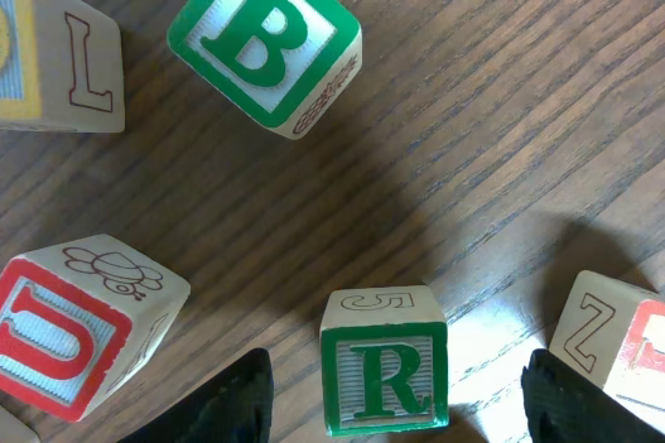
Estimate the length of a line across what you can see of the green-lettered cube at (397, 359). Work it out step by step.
Real span ~ 2.9 cm
Opposite edges: (321, 363), (446, 357)
Apparent span = sqrt((446 - 321)**2 + (363 - 357)**2) = 125 px
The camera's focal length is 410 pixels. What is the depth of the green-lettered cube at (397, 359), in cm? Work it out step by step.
Distance from the camera = focal length * real span / apparent span = 410 * 2.9 / 125 = 9.5 cm
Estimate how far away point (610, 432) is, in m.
0.062
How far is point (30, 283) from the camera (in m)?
0.088
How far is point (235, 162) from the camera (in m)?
0.116
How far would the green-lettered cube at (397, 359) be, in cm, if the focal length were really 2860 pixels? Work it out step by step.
Distance from the camera = focal length * real span / apparent span = 2860 * 2.9 / 125 = 66.4 cm
